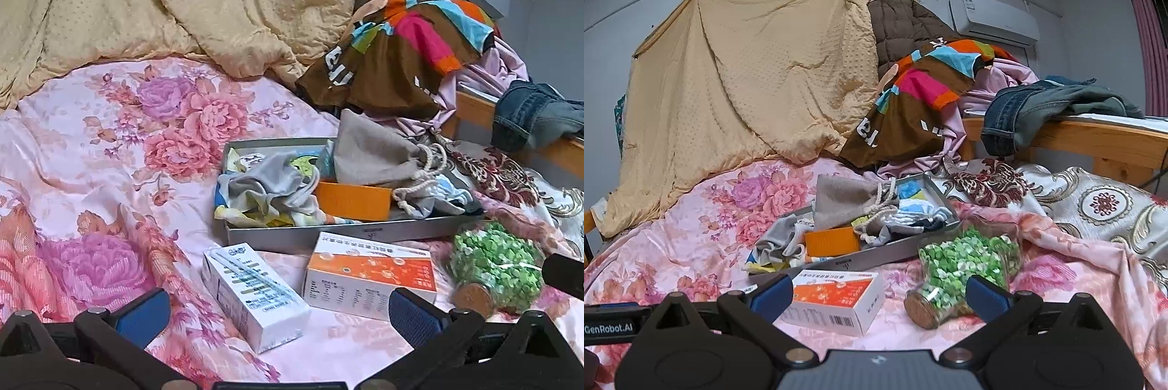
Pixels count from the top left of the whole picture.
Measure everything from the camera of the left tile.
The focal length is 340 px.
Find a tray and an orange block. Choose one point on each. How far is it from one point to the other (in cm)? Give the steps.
Tray: at (349, 230), depth ≈ 38.2 cm
Orange block: at (353, 202), depth ≈ 38.8 cm
Difference across the image ≈ 3.3 cm
Depth difference = 38.8 - 38.2 = 0.6 cm
Straight-line distance = sqrt(difference across the image^2 + depth difference^2) = sqrt(3.3^2 + 0.6^2) = 3.4 cm
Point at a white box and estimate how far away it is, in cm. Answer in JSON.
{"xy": [253, 296], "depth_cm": 28.6}
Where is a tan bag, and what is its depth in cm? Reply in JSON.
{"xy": [376, 162], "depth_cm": 41.5}
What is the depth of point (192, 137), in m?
0.612
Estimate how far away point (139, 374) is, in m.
0.063
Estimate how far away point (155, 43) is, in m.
0.661
